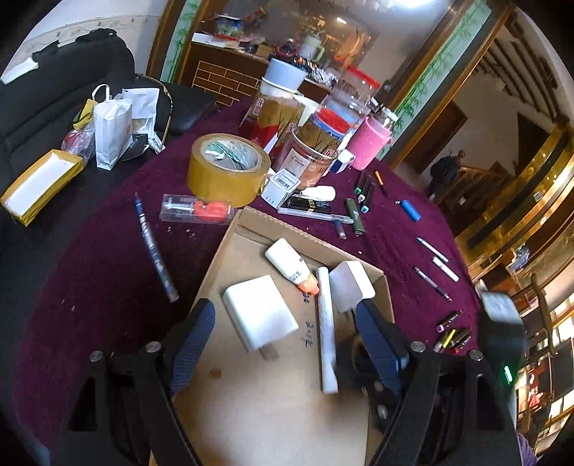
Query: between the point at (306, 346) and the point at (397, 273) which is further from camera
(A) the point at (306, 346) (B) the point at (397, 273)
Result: (B) the point at (397, 273)
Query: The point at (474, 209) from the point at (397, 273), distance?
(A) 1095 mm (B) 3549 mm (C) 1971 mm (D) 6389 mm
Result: (B) 3549 mm
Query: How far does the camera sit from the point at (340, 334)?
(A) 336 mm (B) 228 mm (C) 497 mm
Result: (B) 228 mm
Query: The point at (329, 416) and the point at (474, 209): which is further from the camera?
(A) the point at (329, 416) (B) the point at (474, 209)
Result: (B) the point at (474, 209)
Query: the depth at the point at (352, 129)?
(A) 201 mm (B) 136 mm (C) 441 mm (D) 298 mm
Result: (C) 441 mm
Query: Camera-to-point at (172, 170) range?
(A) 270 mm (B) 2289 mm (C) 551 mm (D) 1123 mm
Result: (A) 270 mm
